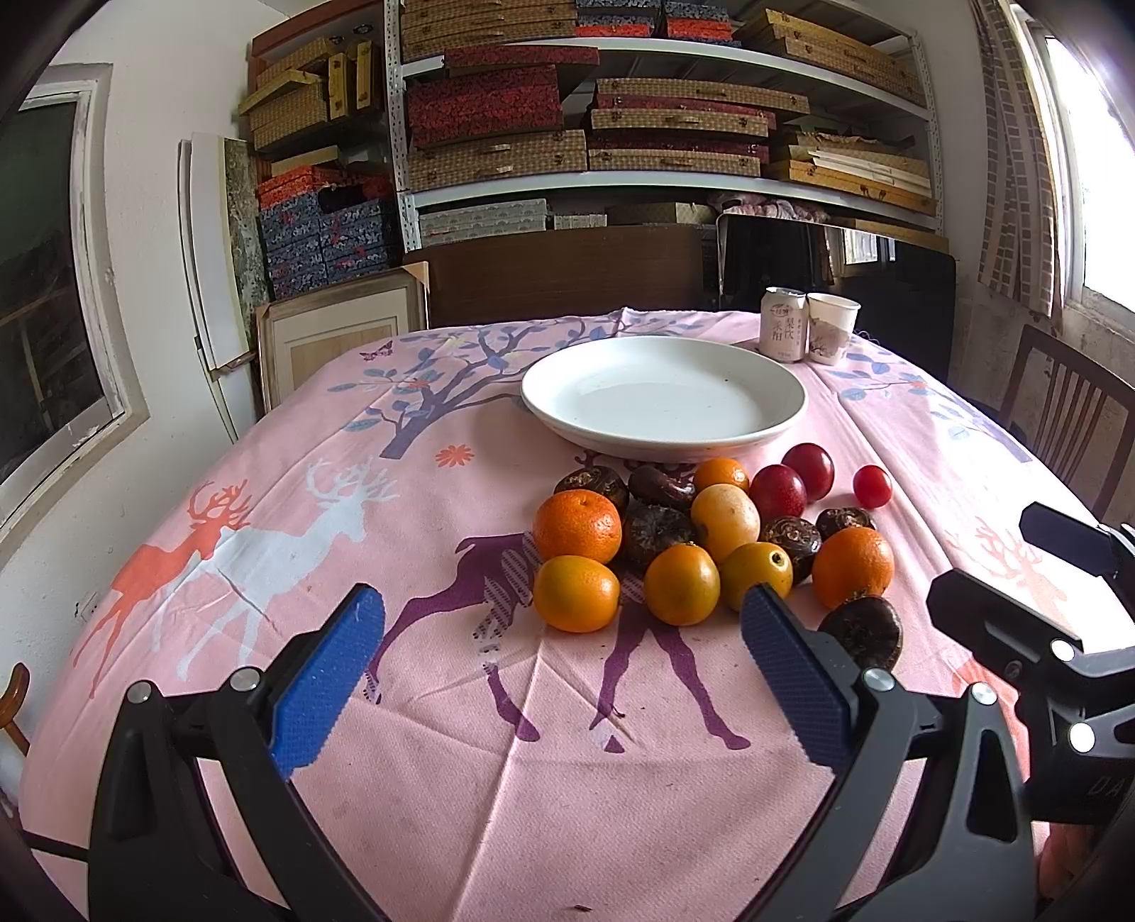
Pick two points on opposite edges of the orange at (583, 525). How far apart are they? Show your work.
Physical size ≈ 4.5 cm
Edge pixels: (534, 522), (621, 528)
Size in pixels = √((621 − 534)² + (528 − 522)²) = 87 px
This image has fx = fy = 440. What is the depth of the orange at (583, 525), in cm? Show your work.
Depth = focal length × physical size / size in pixels = 440 × 4.5 / 87 = 22.8 cm
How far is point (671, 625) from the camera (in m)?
0.197
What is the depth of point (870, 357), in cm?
47.2
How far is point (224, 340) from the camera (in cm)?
107.9
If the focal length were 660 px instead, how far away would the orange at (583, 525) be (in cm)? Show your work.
Depth = focal length × physical size / size in pixels = 660 × 4.5 / 87 = 34.1 cm
